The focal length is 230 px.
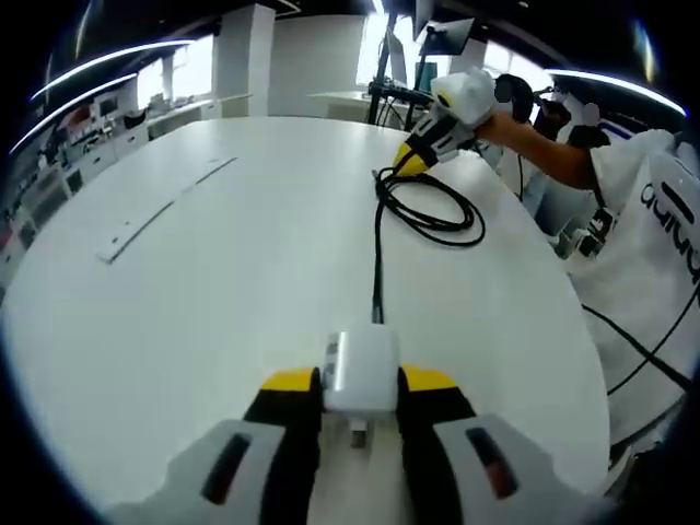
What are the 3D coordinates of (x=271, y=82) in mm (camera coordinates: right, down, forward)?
(-1731, -3745, 3505)

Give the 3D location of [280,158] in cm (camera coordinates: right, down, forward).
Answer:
(-12.7, -17.8, 35.3)

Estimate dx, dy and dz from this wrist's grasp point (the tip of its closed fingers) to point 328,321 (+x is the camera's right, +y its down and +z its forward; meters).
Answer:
(-0.015, -0.010, 0.028)

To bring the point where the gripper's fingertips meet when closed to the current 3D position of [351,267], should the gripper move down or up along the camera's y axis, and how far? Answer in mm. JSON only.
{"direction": "up", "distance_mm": 46}

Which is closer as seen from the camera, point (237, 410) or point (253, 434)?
point (253, 434)

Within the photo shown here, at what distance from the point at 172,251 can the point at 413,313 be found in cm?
23.0

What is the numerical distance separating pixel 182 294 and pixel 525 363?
283 millimetres

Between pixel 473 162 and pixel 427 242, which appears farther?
pixel 473 162

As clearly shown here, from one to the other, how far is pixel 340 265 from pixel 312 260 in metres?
0.024

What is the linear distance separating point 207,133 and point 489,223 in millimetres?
741

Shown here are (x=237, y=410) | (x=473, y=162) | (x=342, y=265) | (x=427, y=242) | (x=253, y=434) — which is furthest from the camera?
(x=473, y=162)

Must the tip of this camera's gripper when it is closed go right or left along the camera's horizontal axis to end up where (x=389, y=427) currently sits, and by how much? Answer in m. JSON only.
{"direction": "right", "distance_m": 0.022}

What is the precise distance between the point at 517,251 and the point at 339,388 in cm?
27.8

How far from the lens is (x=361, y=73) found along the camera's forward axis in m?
3.331

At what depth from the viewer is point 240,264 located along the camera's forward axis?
177 mm

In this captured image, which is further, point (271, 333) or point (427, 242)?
point (427, 242)

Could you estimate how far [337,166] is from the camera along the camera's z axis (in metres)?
0.341

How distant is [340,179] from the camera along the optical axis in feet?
1.010

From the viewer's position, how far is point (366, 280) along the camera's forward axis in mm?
182

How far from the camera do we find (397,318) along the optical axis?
0.524 ft

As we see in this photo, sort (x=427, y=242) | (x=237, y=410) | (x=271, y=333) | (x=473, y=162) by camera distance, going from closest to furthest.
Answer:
(x=237, y=410) < (x=271, y=333) < (x=427, y=242) < (x=473, y=162)

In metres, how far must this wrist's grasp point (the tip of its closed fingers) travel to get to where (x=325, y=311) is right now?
0.041

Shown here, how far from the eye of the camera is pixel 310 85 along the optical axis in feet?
11.748

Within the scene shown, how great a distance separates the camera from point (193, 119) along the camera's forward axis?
1.832 metres

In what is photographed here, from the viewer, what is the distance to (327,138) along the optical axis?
46.6cm

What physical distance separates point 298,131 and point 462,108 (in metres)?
0.418

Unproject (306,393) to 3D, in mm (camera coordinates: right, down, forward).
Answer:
(-19, 52, 79)
